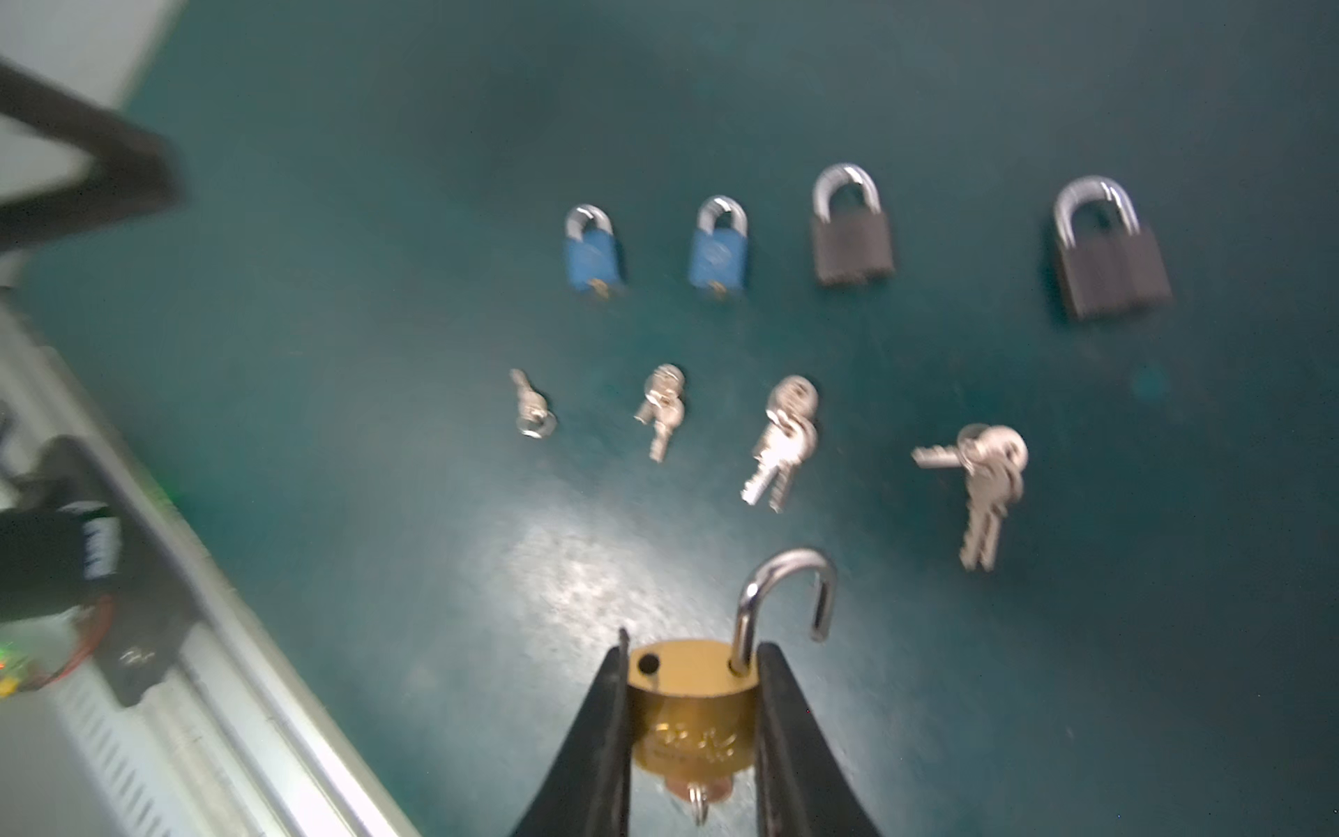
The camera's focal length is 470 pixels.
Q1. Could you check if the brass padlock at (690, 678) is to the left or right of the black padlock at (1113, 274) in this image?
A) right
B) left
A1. B

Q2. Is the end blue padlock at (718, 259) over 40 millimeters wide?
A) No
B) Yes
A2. A

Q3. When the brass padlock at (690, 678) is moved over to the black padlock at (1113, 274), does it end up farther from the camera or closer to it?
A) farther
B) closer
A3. A

